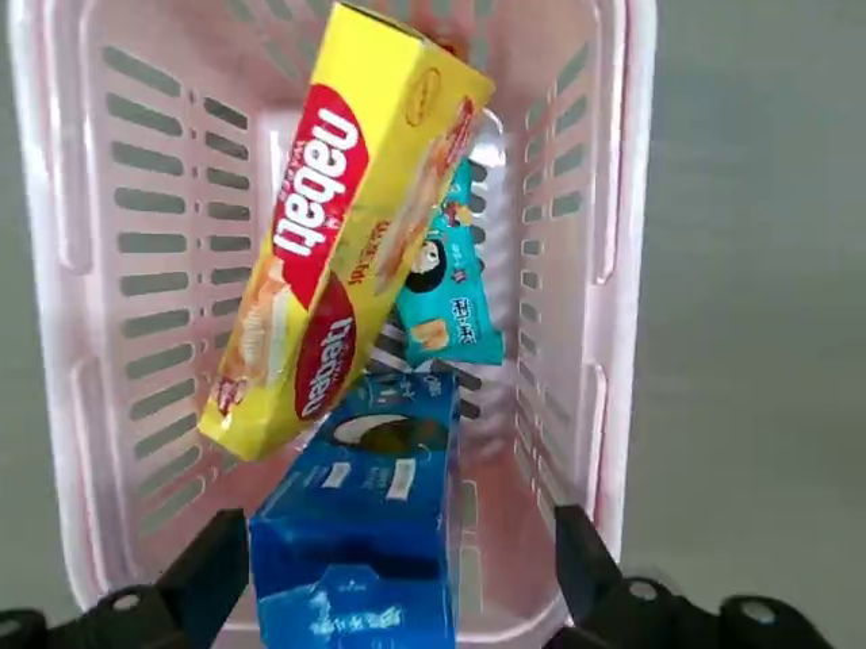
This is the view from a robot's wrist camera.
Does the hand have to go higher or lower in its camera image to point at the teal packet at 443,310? up
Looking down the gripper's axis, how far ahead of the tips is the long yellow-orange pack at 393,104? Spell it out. four centimetres
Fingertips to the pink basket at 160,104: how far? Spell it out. nineteen centimetres
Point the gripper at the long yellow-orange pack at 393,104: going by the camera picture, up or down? up
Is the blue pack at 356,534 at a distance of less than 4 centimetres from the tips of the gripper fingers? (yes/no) yes
